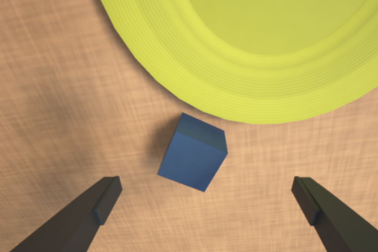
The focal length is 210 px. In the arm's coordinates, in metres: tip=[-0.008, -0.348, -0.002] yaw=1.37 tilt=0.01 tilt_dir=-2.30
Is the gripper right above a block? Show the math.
Block: pixel (193, 153)
Spot straight below the gripper: (207, 122)
Gap right in the picture ≈ -0.009 m
Gap up in the picture ≈ -0.008 m
Picture right, in the arm's axes = (cos(yaw), sin(yaw)) = (cos(1.37), sin(1.37)) = (0.199, 0.980)
Picture up, in the arm's axes = (-sin(yaw), cos(yaw)) = (-0.980, 0.199)
Move = gap right × picture right + gap up × picture up = -0.009 × (0.199, 0.980) + (-0.008) × (-0.980, 0.199) = (0.006, -0.010) m
New position = tip + move = (-0.008, -0.348) + (0.006, -0.010) = (-0.002, -0.358) m
Distance to move = √(0.006² + (-0.010)²) = 0.012 m
Lined up (within 0.02 m)? 0.012 < 0.02, so yes
